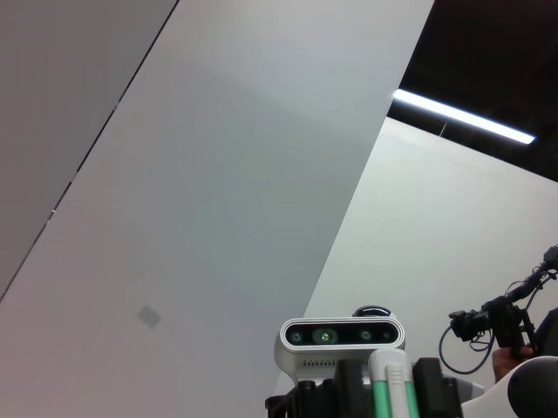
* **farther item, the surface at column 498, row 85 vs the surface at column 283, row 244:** the surface at column 498, row 85
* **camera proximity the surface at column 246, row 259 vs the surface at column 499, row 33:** the surface at column 246, row 259
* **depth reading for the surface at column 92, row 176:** 31.3 inches
